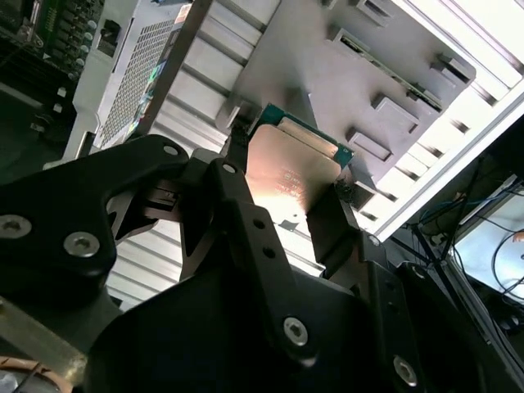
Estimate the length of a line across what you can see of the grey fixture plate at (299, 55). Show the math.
Real span ≈ 21.6 cm
Edges: (260, 40), (424, 131)
Span in pixels = sqrt((424 - 260)^2 + (131 - 40)^2) = 188 px
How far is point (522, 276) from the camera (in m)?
1.480
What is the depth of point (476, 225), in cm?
132.9
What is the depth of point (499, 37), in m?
0.333
